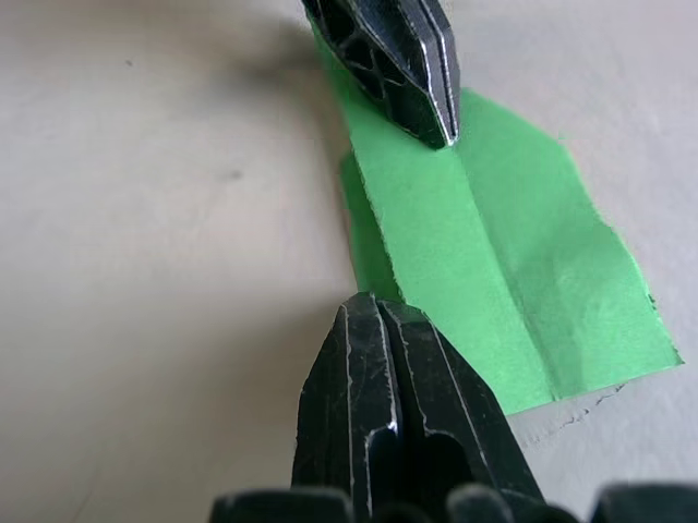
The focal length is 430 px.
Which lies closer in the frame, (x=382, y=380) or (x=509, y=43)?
(x=382, y=380)

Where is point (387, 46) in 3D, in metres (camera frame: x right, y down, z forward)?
(0.010, -0.055, 0.111)

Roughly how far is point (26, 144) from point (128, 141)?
0.025m

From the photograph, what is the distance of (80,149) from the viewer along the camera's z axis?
0.372ft

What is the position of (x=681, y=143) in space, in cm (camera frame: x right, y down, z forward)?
(10.4, -3.6, 13.1)

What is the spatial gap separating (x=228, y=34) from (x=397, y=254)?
0.092 metres

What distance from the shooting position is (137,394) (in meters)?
0.088

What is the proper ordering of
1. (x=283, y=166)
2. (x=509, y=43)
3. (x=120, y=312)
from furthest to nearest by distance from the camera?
1. (x=509, y=43)
2. (x=283, y=166)
3. (x=120, y=312)

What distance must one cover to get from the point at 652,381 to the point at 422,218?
2.67 inches

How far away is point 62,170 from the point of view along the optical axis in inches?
4.33

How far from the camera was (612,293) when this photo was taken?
106 millimetres

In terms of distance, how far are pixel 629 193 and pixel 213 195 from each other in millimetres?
118

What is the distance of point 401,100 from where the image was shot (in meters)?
0.118

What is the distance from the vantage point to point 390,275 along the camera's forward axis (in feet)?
0.353

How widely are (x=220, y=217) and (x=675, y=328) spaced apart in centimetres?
11.9

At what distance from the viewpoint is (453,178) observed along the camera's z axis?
0.122 meters

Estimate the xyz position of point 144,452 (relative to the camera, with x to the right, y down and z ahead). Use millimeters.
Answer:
(-40, 38, 83)

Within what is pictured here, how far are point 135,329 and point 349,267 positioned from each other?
5.2 cm

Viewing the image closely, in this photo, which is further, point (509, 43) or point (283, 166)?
point (509, 43)

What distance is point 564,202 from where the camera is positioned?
0.120m

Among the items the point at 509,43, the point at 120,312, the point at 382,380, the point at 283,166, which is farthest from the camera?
the point at 509,43

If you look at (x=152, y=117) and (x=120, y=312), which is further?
(x=152, y=117)

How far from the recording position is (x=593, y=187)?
124 millimetres
